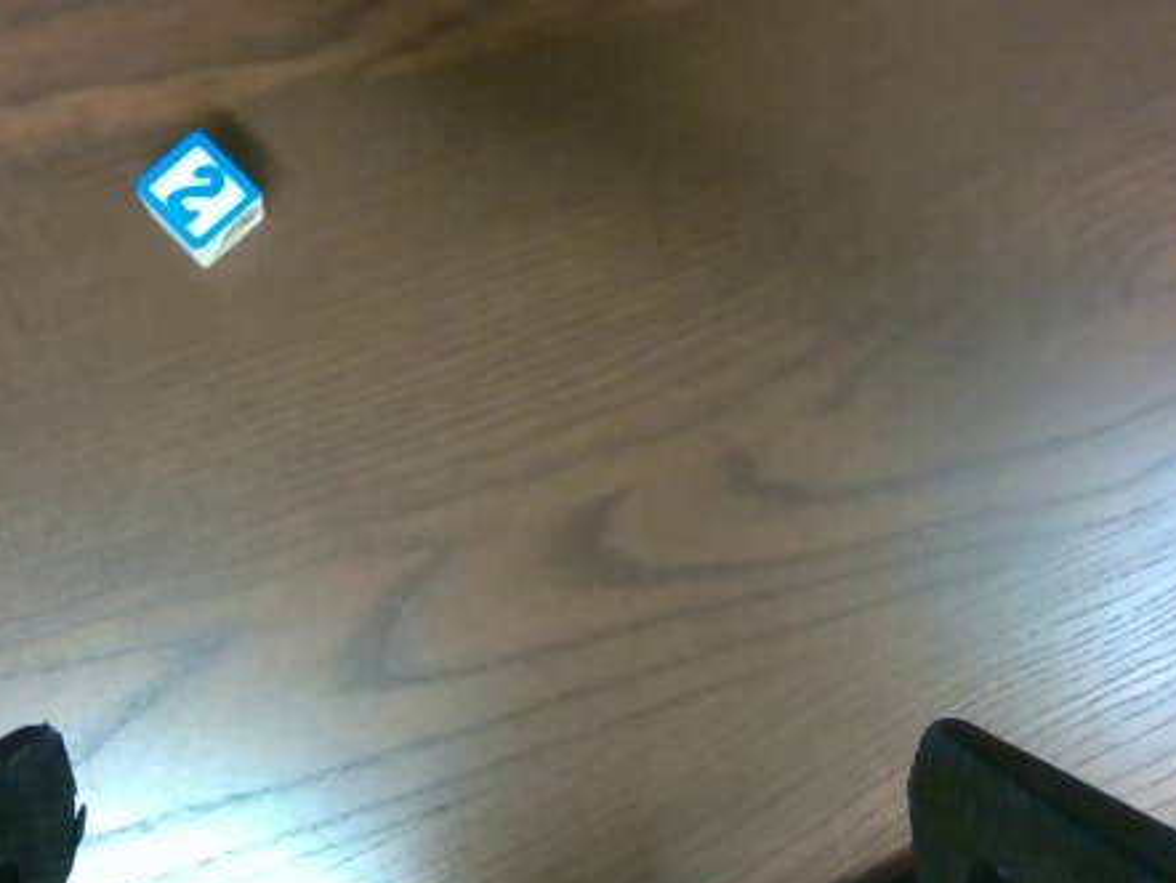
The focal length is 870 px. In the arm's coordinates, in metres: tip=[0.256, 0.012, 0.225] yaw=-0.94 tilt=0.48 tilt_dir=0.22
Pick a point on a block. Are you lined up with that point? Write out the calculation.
Block: pixel (200, 195)
Where the gripper would land: (351, 573)
Gap right in the picture ≈ -0.052 m
Gap up in the picture ≈ 0.129 m
Picture right, in the arm's axes = (cos(yaw), sin(yaw)) = (cos(-0.94), sin(-0.94)) = (0.590, -0.808)
Picture up, in the arm's axes = (-sin(yaw), cos(yaw)) = (0.808, 0.590)
Move = gap right × picture right + gap up × picture up = -0.052 × (0.590, -0.808) + 0.129 × (0.808, 0.590) = (0.074, 0.118) m
Target = tip + move = (0.256, 0.012) + (0.074, 0.118) = (0.330, 0.130) m
Length of the move = √(0.074² + 0.118²) = 0.139 m
Lined up (within 0.02 m)? 0.139 ≥ 0.02, so no
